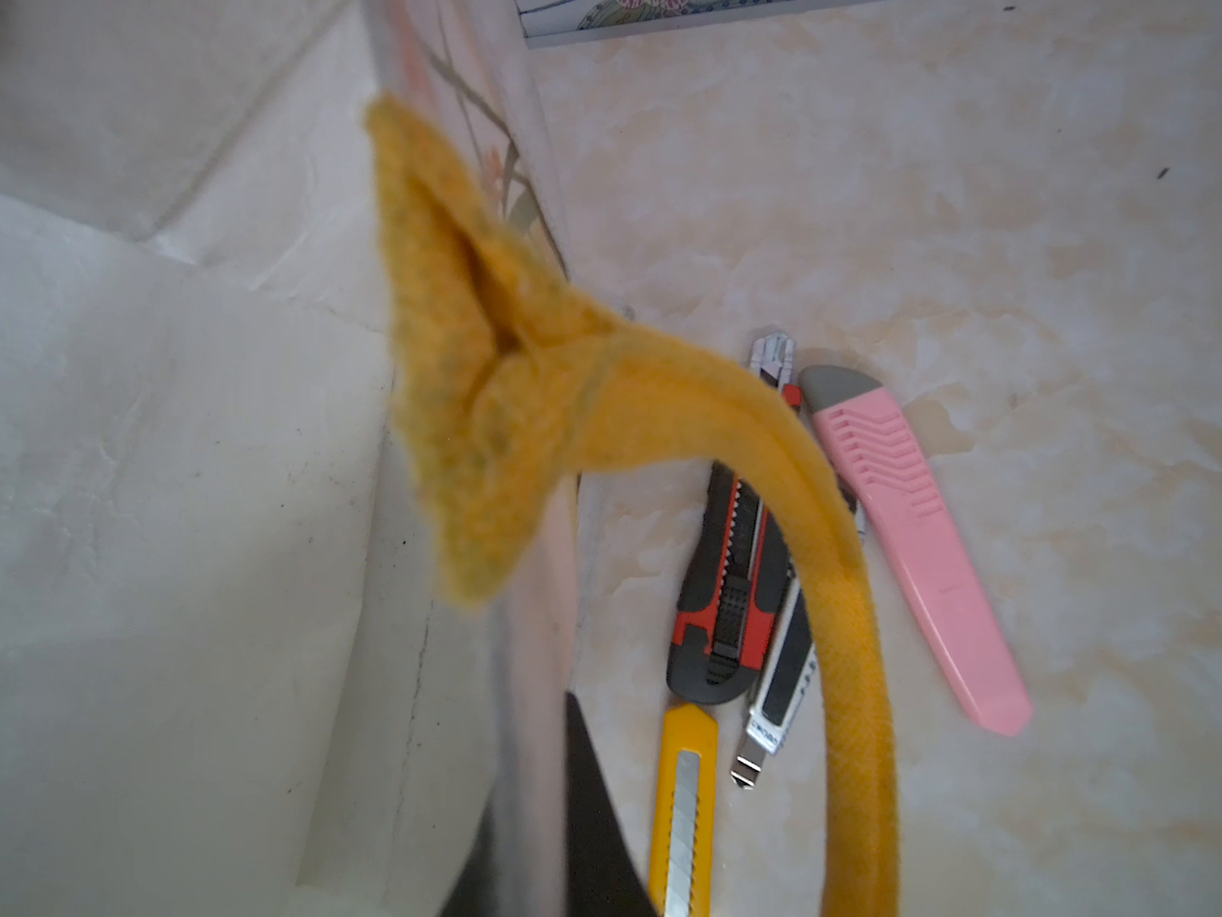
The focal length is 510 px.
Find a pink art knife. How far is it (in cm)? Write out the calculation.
Pixel: (861, 425)
Edge pixels: (890, 562), (955, 527)
Apparent size = √((955 - 890)² + (562 - 527)²) = 74 px
Physical size ≈ 3.1 cm
Depth = focal length × physical size / apparent size = 510 × 3.1 / 74 = 21.4 cm
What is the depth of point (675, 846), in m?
0.228
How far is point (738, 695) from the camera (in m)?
0.224
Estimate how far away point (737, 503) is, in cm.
23.6
